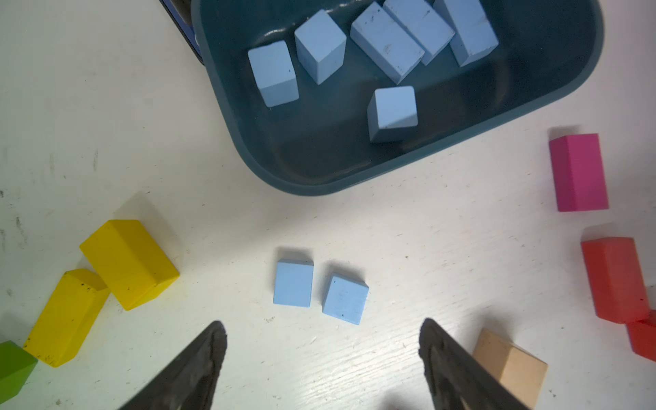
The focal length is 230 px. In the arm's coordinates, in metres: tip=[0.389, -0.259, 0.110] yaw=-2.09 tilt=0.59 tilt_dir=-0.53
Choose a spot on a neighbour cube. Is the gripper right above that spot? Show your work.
Neighbour cube: pixel (345, 298)
Spot straight below the gripper: (324, 281)
Error right in the picture ≈ 0.016 m
Error up in the picture ≈ -0.009 m
Picture right, in the arm's axes = (cos(yaw), sin(yaw)) = (cos(-2.09), sin(-2.09)) = (-0.496, -0.868)
Picture up, in the arm's axes = (-sin(yaw), cos(yaw)) = (0.868, -0.496)
Move = error right · picture right + error up · picture up = 0.016 · (-0.496, -0.868) + (-0.009) · (0.868, -0.496) = (-0.016, -0.009) m
Target = tip + move = (0.389, -0.259) + (-0.016, -0.009) = (0.373, -0.268) m
Length of the move = √((-0.016)² + (-0.009)²) = 0.018 m
Lined up (within 0.02 m)? 0.018 < 0.02, so yes
